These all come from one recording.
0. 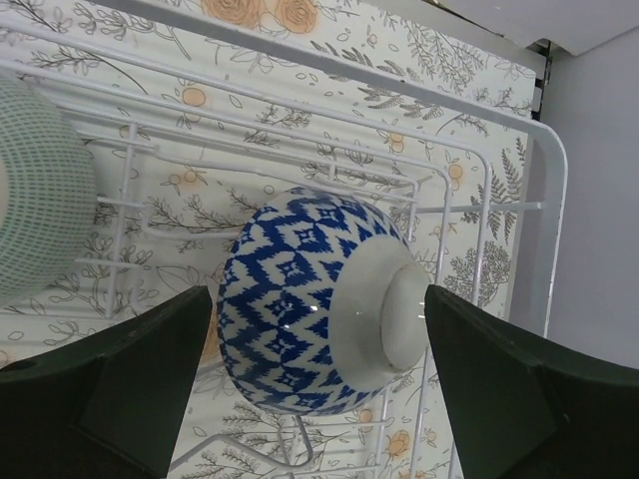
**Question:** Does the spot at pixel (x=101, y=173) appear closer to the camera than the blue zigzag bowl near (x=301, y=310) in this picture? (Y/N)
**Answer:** N

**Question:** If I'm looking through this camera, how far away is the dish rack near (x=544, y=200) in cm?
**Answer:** 18.5 cm

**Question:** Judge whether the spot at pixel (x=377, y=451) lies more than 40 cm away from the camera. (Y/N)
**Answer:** N

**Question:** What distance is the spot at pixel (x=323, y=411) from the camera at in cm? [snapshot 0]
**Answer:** 16.7 cm

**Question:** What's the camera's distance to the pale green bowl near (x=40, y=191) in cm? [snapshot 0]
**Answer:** 15.1 cm

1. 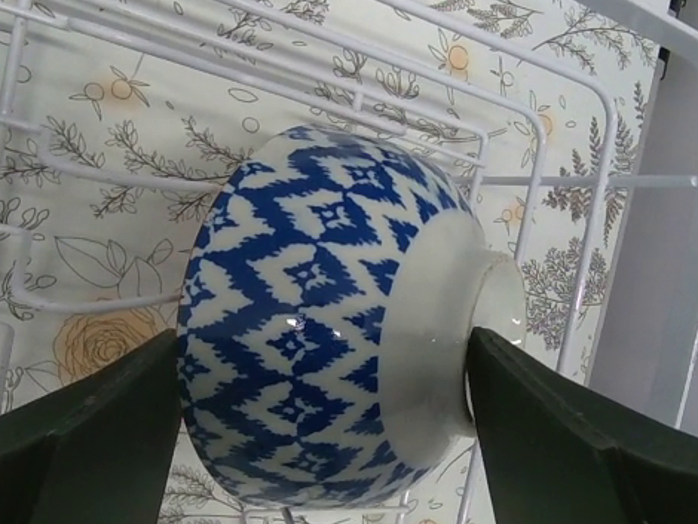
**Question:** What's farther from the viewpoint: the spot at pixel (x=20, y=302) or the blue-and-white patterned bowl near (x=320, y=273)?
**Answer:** The spot at pixel (x=20, y=302)

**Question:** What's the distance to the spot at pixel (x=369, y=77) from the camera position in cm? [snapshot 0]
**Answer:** 14.6 cm

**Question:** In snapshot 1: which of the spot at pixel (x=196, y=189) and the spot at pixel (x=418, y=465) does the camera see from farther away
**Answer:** The spot at pixel (x=196, y=189)

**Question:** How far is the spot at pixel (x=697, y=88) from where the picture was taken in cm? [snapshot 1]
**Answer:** 33.7 cm

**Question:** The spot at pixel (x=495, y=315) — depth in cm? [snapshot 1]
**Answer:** 14.7 cm

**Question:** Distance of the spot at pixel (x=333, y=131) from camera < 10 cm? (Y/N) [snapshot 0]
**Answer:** N

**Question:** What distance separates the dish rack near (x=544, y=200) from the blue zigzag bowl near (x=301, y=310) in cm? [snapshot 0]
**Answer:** 12.8 cm

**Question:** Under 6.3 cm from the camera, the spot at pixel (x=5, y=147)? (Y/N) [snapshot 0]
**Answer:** N

